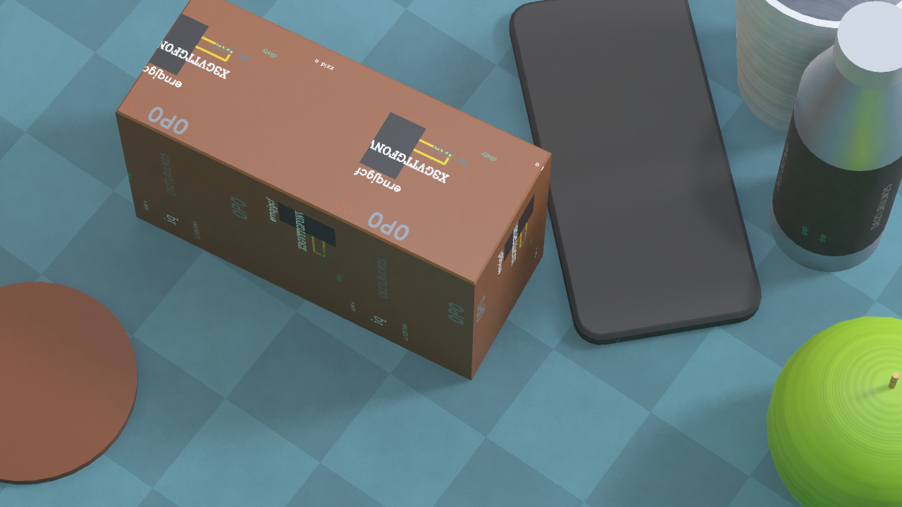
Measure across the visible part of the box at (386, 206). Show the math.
Actual size ≈ 17.9 cm
Opposite edges: (135, 83), (530, 276)
Apparent size = √((530 - 135)² + (276 - 83)²) = 440 px
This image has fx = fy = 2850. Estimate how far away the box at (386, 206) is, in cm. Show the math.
Distance = focal length · actual size / apparent size = 2850 · 17.9 / 440 = 115.9 cm
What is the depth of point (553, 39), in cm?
120.6
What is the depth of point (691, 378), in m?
1.148
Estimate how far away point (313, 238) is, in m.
1.103
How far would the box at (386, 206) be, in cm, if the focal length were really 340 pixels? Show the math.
Distance = focal length · actual size / apparent size = 340 · 17.9 / 440 = 13.8 cm
